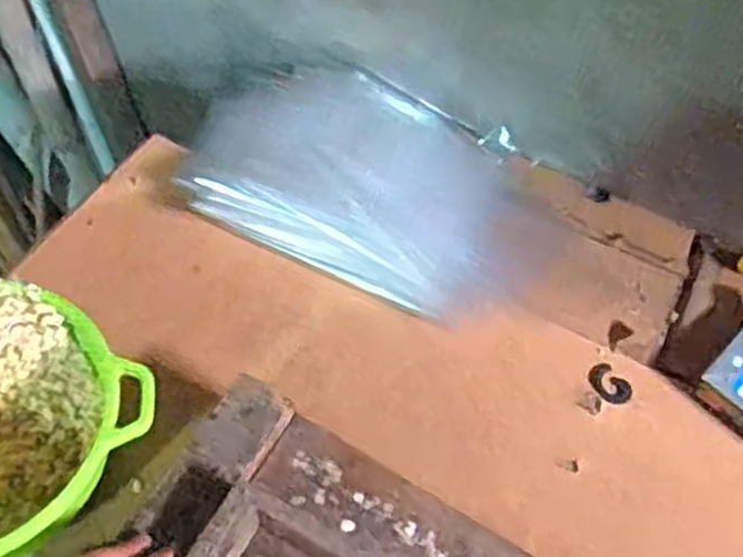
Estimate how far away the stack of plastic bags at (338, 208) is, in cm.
80.0
